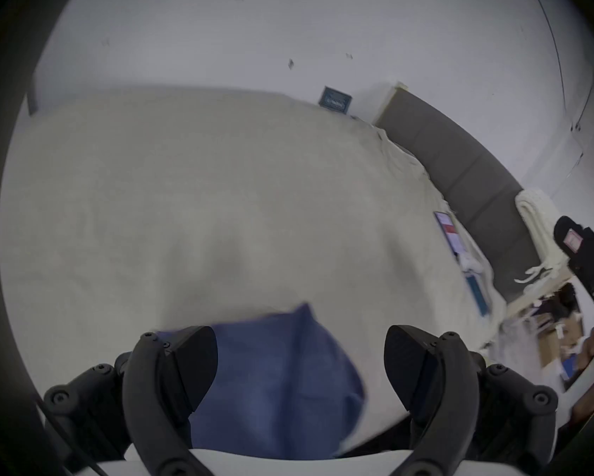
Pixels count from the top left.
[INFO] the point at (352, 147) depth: 646 mm.
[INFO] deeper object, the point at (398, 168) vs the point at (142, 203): The point at (398, 168).
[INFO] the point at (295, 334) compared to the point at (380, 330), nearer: The point at (295, 334).
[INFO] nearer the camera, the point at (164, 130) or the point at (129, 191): The point at (129, 191).
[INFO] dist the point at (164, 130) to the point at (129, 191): 226 mm.
